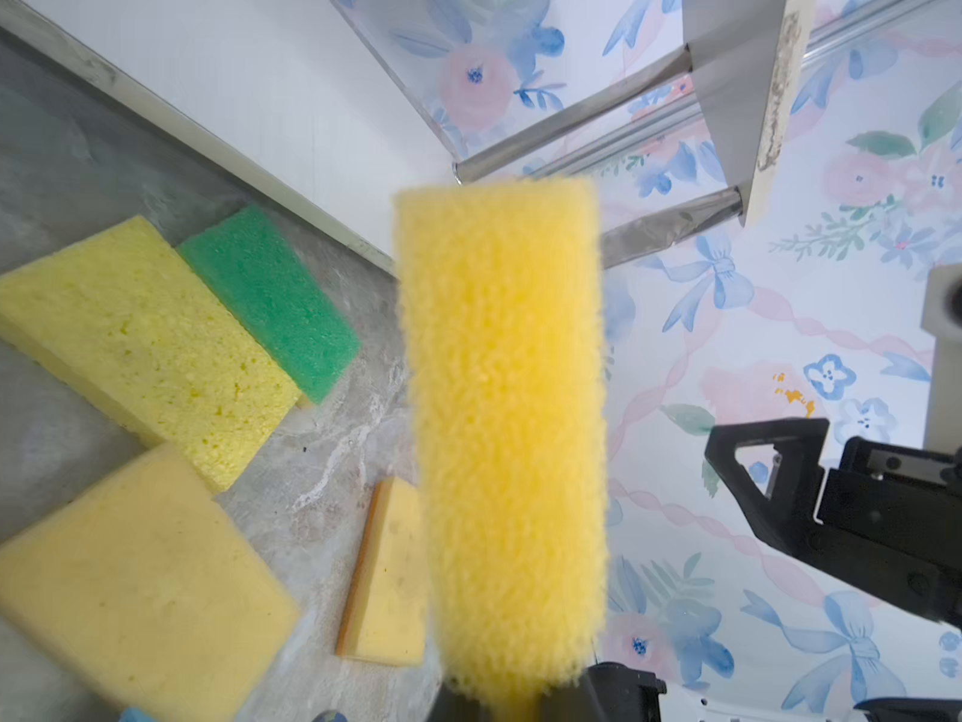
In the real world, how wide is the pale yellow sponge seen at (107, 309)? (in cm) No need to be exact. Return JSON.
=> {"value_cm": 8}
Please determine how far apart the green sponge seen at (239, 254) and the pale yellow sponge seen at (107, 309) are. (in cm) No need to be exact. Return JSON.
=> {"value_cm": 8}
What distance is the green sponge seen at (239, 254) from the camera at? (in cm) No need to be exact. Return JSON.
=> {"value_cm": 25}
